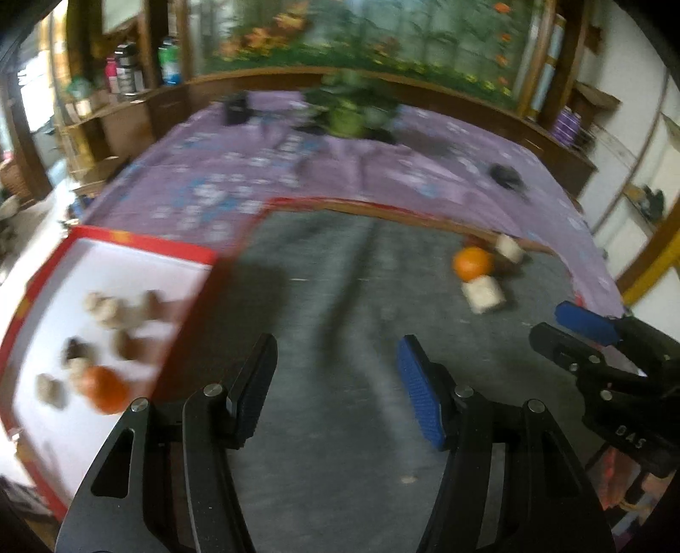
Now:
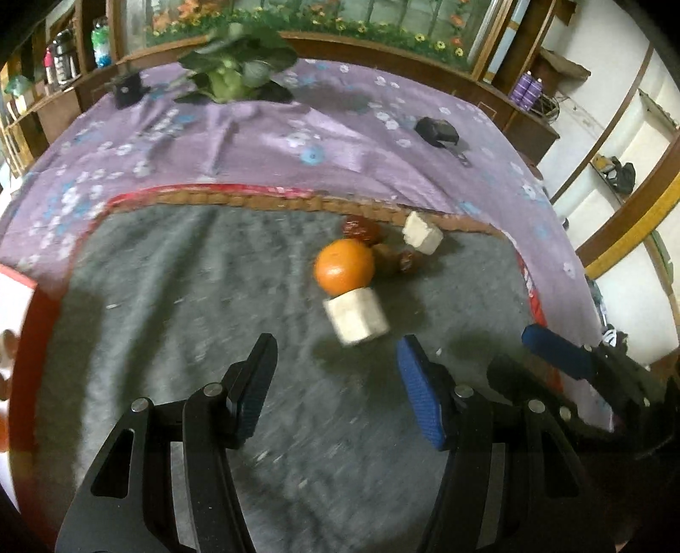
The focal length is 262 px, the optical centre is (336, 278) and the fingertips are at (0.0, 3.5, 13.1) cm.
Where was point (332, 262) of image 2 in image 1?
[466, 260]
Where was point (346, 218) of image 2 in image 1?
[464, 236]
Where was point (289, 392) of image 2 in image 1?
[446, 340]
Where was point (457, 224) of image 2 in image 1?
[528, 245]
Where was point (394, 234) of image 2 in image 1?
[493, 249]
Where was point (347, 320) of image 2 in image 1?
[480, 296]
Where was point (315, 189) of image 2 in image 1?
[443, 216]
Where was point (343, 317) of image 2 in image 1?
[477, 294]
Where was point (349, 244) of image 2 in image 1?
[477, 249]
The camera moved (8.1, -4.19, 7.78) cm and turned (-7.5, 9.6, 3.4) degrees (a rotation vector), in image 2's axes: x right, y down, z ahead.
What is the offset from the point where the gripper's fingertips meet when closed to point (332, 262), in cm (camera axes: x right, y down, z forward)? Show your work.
Match in image 1: (466, 260)
Lens distortion: too large to triangulate
Depth by eye ≈ 14.6 cm
Right of the camera = (x - centre x) × depth / focal length = (332 - 336) × 14.6 / 262 = -0.2 cm
Down from the camera = (y - centre y) × depth / focal length = (262 - 278) × 14.6 / 262 = -0.9 cm
Offset = (right, down, depth) - fingertips = (-0.2, -0.9, 14.6) - (0.0, 3.5, 13.1) = (-0.2, -4.4, 1.5) cm
Is that point where the fingertips would close? no
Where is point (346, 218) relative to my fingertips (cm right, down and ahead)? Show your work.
Match in image 1: (464, 236)
Lens distortion: too large to triangulate
Depth by eye ≈ 18.3 cm
Right of the camera = (x - centre x) × depth / focal length = (346 - 336) × 18.3 / 262 = 0.7 cm
Down from the camera = (y - centre y) × depth / focal length = (218 - 278) × 18.3 / 262 = -4.2 cm
Offset = (right, down, depth) - fingertips = (0.7, -4.2, 18.3) - (0.0, 3.5, 13.1) = (0.7, -7.7, 5.2) cm
Is that point where the fingertips would close? no
